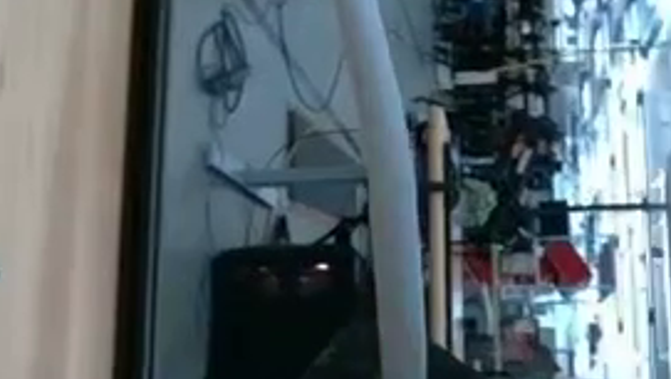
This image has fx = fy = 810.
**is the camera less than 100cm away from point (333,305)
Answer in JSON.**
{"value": false}

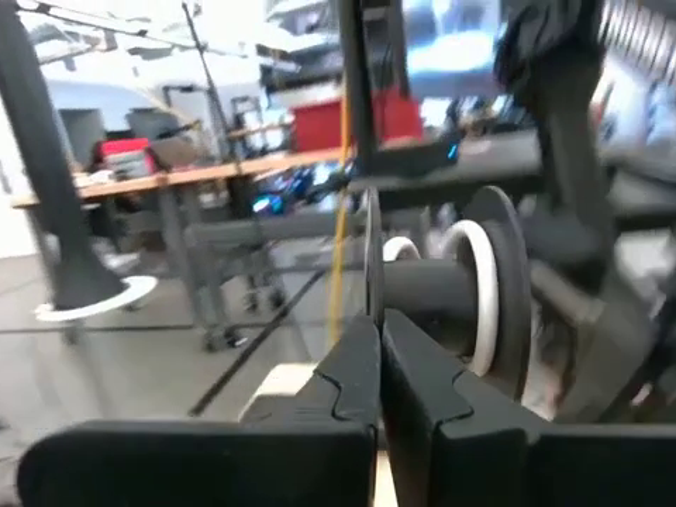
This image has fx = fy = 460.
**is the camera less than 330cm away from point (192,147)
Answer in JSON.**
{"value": true}

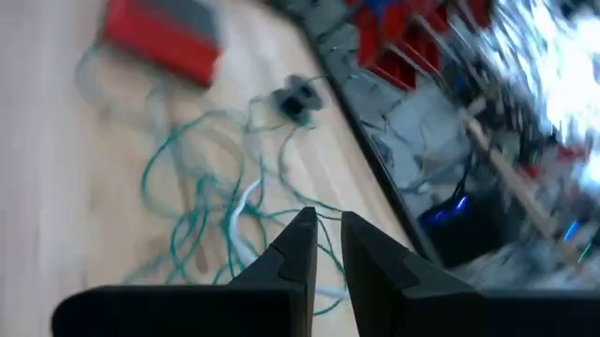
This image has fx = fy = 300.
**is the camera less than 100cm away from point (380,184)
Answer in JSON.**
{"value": true}

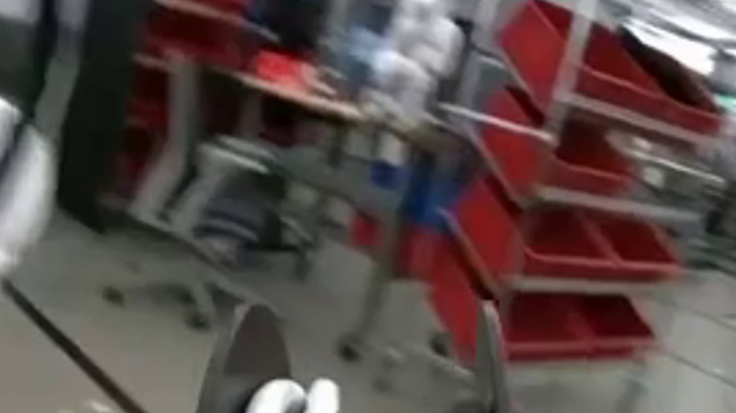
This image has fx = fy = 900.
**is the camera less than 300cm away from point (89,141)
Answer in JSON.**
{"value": false}

